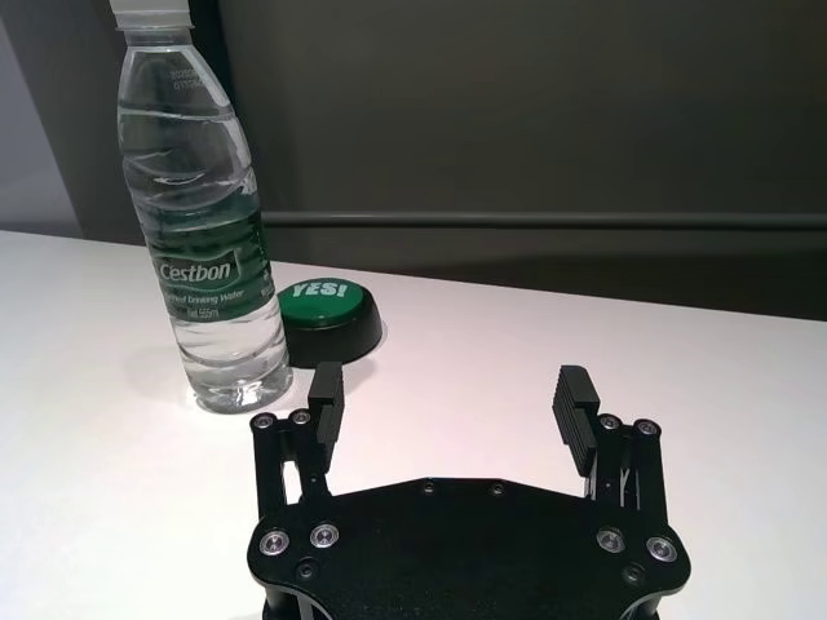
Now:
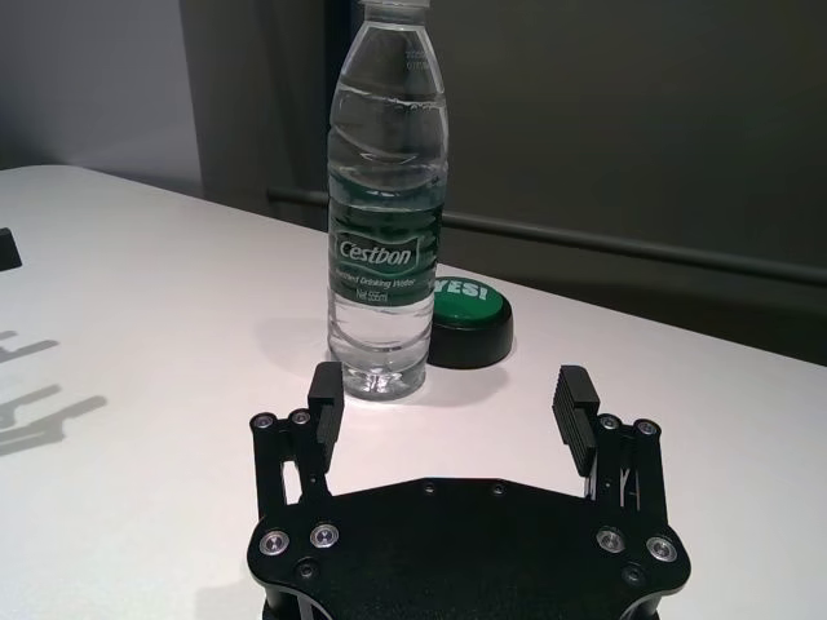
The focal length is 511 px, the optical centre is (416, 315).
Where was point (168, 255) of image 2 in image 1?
[33, 300]
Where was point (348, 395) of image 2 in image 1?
[213, 413]
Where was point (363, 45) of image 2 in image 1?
[135, 69]
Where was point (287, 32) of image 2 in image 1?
hidden
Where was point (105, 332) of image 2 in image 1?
out of view
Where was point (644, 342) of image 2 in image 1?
[510, 313]
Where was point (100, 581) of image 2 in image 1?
out of view
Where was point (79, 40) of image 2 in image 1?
out of view
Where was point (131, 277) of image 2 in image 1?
out of view
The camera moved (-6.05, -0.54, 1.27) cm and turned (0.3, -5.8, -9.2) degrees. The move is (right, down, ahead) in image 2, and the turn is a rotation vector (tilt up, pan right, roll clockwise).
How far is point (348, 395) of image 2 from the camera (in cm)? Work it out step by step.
In image 1: (213, 413)
Lens distortion: small
Corrected for the turn = (213, 413) rotated by (-0.3, 5.8, 9.2) degrees = (258, 384)
Shift in x = 258 - 348 = -90 px
Pixels from centre = 258 - 416 = -158 px
Depth = (focal length × move right - pixels from centre × move ahead) / shift = (511 × (-6.05) - (-158) × 1.27) / (-90) = (-3091.55 - (-200.66)) / (-90) = -2890.89 / (-90) = 32.1 cm
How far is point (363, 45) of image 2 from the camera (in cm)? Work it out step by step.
In image 1: (135, 69)
Lens distortion: small
Corrected for the turn = (135, 69) rotated by (-0.3, 5.8, 9.2) degrees = (239, 47)
Shift in x = 239 - 363 = -124 px
Pixels from centre = 239 - 416 = -177 px
Depth = (focal length × move right - pixels from centre × move ahead) / shift = (511 × (-6.05) - (-177) × 1.27) / (-124) = (-3091.55 - (-224.79)) / (-124) = -2866.76 / (-124) = 23.1 cm
